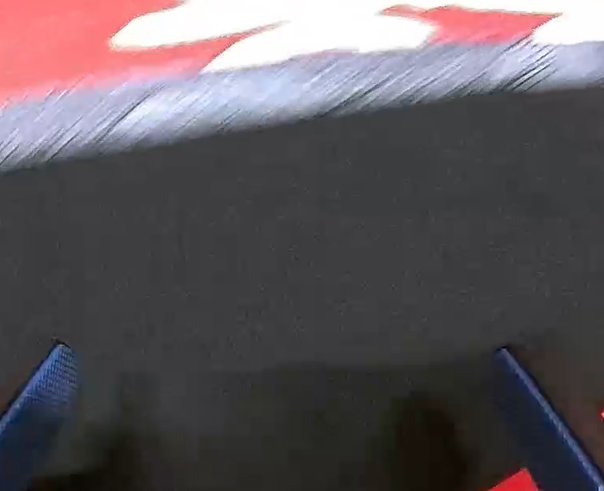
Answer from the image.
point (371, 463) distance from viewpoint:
13.5 cm
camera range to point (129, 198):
16.2 cm
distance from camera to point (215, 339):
14.6 cm
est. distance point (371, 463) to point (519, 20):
26.7 cm
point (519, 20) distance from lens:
26.4 cm
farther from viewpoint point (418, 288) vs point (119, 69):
point (119, 69)
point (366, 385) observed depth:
14.5 cm
